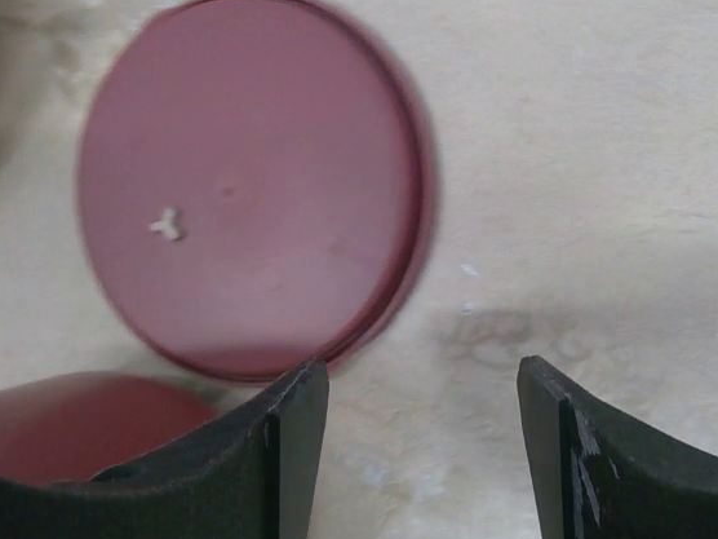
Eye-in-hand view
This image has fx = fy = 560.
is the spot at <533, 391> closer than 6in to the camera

yes

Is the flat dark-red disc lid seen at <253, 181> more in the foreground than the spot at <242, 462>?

no

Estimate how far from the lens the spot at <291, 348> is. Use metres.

0.204m

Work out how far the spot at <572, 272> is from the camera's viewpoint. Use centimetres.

17.9cm

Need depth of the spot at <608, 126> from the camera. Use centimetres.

17.4cm

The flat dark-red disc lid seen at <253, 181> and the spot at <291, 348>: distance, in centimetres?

6.0cm

